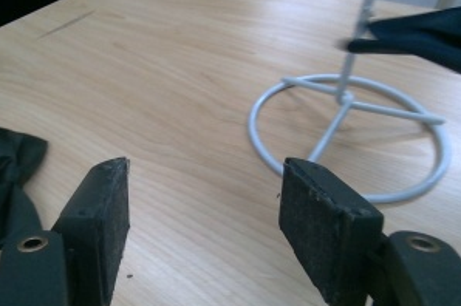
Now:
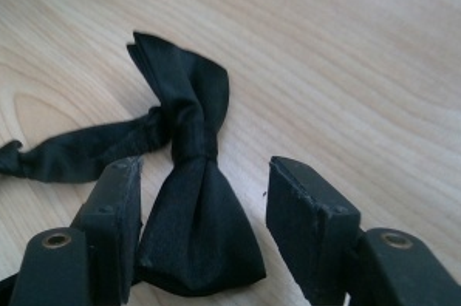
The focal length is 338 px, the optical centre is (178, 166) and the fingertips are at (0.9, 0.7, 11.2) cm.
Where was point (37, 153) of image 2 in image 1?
out of view
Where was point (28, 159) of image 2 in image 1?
out of view
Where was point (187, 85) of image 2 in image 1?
[11, 149]
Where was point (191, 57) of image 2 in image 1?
[20, 136]
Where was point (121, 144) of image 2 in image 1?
out of view
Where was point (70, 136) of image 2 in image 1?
out of view
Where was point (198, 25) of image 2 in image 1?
[37, 119]
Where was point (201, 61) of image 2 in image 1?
[27, 137]
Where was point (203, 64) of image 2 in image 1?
[27, 138]
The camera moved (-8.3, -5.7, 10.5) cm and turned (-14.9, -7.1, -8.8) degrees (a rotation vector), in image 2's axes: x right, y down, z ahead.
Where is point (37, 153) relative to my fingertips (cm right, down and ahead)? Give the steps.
In image 1: out of view, so can't triangulate
Depth by eye: about 12.5 cm
Right of the camera = (x - centre x) * depth / focal length = (37 - 178) * 12.5 / 338 = -5.2 cm
Down from the camera = (y - centre y) * depth / focal length = (153 - 166) * 12.5 / 338 = -0.5 cm
Offset = (right, down, depth) - fingertips = (-5.2, -0.5, 12.5) - (0.9, 0.7, 11.2) = (-6.1, -1.2, 1.3) cm
Between the fingers? no
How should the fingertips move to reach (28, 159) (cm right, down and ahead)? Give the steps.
In image 1: out of view, so can't triangulate
Depth by eye: about 12.8 cm
Right of the camera = (x - centre x) * depth / focal length = (28 - 178) * 12.8 / 338 = -5.7 cm
Down from the camera = (y - centre y) * depth / focal length = (159 - 166) * 12.8 / 338 = -0.3 cm
Offset = (right, down, depth) - fingertips = (-5.7, -0.3, 12.8) - (0.9, 0.7, 11.2) = (-6.6, -1.0, 1.6) cm
Between the fingers? no
